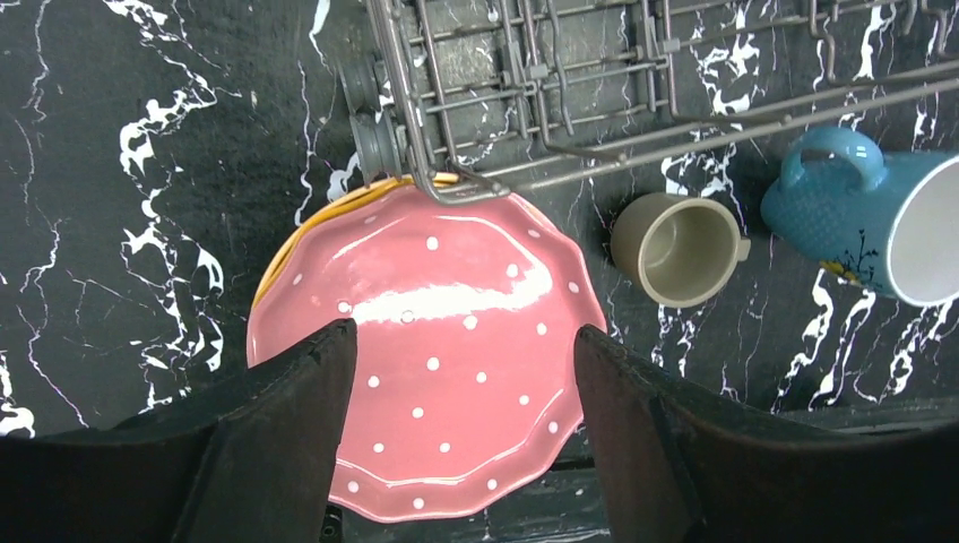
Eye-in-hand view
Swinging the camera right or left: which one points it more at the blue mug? Right
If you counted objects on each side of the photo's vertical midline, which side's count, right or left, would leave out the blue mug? Left
